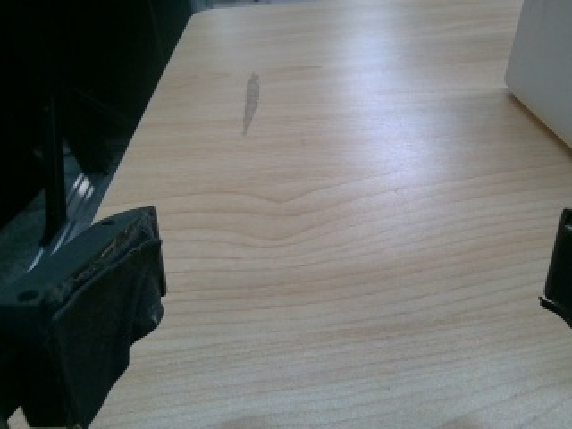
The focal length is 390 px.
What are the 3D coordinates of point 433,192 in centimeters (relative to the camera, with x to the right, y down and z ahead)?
(7.3, -1.1, 18.8)

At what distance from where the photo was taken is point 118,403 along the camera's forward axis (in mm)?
126

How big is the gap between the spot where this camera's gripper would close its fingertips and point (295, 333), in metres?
0.045

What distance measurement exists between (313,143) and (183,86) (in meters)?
0.133

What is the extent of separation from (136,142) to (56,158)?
1.091m

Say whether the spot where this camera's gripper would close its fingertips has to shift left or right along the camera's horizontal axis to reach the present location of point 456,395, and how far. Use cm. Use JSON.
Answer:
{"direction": "right", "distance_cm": 3.5}

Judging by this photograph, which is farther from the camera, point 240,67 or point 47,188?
point 47,188

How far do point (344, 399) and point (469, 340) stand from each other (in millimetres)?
48

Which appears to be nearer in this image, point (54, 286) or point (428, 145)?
point (54, 286)

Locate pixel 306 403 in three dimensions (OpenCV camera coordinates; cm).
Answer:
(0.7, 5.9, 12.0)

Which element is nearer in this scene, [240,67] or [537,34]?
[537,34]

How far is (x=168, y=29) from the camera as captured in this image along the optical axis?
1203 millimetres

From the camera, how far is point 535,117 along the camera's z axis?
232 millimetres

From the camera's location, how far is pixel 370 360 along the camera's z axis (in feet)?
0.419

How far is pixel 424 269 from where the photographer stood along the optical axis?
0.504 ft

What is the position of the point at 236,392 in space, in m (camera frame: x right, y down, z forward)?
(-0.015, 0.057, 0.125)

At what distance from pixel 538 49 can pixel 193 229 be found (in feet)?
0.718

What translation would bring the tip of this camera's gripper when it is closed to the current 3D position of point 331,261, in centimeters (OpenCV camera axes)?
(0.1, 1.2, 4.9)

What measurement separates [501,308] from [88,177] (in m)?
1.464

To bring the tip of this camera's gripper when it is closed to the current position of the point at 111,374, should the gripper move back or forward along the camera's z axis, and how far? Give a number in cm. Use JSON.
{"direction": "back", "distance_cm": 4.0}

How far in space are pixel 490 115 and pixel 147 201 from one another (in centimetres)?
21.1

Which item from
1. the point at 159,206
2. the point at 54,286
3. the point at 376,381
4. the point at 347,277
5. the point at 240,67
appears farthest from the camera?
the point at 240,67

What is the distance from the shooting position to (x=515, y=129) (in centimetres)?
22.4

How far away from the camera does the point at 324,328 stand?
0.138 meters

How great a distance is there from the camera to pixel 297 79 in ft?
0.981

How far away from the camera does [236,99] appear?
0.926ft

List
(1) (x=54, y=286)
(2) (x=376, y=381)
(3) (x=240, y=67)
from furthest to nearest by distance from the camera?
(3) (x=240, y=67), (2) (x=376, y=381), (1) (x=54, y=286)
